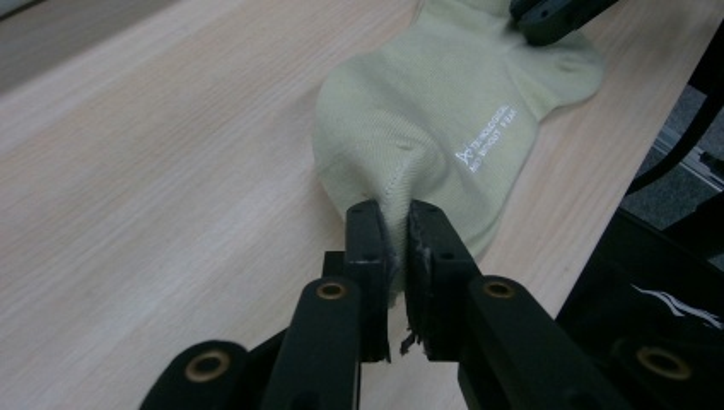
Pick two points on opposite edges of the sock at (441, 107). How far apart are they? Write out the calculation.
Physical size ≈ 8.7 cm
Edge pixels: (392, 40), (506, 194)
Size in the image = √((506 − 392)² + (194 − 40)²) = 192 px
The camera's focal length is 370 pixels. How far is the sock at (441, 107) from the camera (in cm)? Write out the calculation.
Distance = focal length × physical size / size in the image = 370 × 8.7 / 192 = 16.8 cm
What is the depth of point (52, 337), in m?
0.11
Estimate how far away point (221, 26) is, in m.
0.17
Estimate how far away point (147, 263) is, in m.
0.12
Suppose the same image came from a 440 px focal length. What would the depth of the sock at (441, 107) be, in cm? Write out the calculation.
Distance = focal length × physical size / size in the image = 440 × 8.7 / 192 = 19.9 cm
